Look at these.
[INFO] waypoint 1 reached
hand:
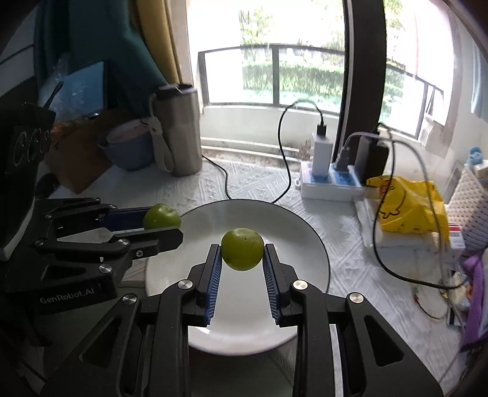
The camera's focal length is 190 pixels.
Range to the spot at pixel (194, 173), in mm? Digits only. 344
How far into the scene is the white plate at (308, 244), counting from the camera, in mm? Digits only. 184
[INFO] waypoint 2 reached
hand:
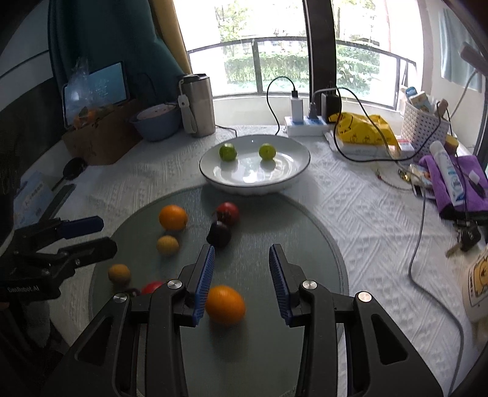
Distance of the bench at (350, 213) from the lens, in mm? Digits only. 215
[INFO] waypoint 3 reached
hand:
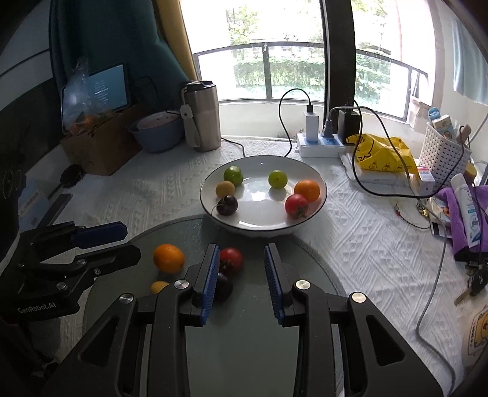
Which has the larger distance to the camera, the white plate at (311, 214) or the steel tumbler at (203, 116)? steel tumbler
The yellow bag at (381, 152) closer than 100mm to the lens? no
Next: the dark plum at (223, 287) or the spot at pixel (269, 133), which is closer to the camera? dark plum at (223, 287)
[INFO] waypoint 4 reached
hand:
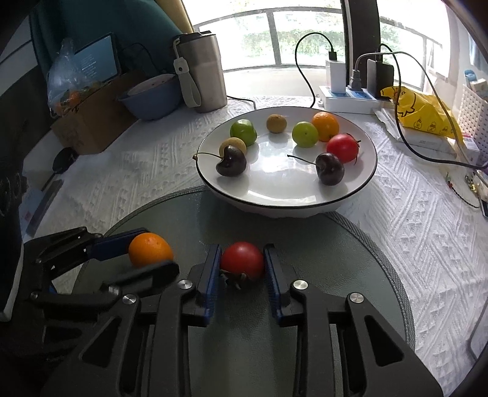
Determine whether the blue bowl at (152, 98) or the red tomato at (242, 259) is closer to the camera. red tomato
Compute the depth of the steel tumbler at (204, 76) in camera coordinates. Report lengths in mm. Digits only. 276
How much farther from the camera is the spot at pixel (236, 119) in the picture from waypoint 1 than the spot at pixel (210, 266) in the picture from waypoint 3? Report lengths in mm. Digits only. 1636
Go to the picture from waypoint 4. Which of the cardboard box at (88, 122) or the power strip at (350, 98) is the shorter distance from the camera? power strip
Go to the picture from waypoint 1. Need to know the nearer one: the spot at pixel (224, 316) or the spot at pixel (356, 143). spot at pixel (224, 316)
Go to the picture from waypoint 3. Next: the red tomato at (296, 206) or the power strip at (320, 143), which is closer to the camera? red tomato
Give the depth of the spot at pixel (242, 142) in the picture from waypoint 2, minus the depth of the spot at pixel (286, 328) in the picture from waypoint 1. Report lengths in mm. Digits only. 237
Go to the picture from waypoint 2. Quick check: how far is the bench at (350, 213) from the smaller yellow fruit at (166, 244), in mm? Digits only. 229
